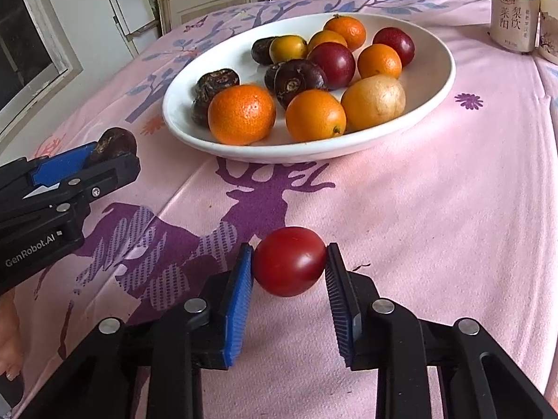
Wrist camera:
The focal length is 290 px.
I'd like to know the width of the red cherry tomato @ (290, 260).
Around 3.2 cm, I'd say.

